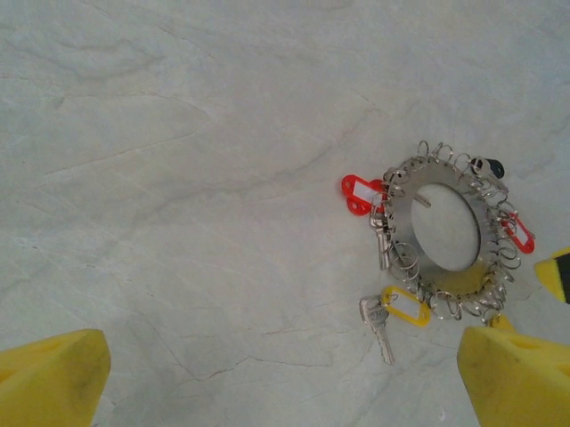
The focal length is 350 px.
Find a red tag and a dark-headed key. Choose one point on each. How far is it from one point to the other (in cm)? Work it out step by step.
Red tag: pixel (358, 192), depth ~ 29.7 cm
Dark-headed key: pixel (490, 166), depth ~ 37.8 cm
Difference in the image plane ~ 16.6 cm
Depth difference = 37.8 - 29.7 = 8.1 cm
Total distance = sqrt(difference in the image plane**2 + depth difference**2) = sqrt(16.6**2 + 8.1**2) = 18.5 cm
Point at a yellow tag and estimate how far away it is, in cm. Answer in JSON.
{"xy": [404, 304], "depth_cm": 28.3}
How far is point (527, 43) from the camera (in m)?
0.50
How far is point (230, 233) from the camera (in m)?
0.25
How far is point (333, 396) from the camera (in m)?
0.24
